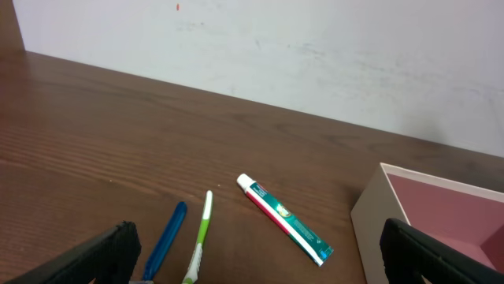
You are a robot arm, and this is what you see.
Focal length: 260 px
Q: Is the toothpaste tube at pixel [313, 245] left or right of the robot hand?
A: right
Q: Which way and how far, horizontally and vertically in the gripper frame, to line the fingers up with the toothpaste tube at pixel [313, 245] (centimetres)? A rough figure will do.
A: right by 7 and down by 16
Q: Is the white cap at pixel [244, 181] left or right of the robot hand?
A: left
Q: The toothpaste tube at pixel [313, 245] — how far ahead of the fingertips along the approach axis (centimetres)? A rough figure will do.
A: 14
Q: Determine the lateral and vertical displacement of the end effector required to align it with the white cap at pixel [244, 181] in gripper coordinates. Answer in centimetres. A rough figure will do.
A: left by 1 and down by 12
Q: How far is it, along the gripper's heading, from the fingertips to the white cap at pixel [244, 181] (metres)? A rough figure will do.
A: 0.21
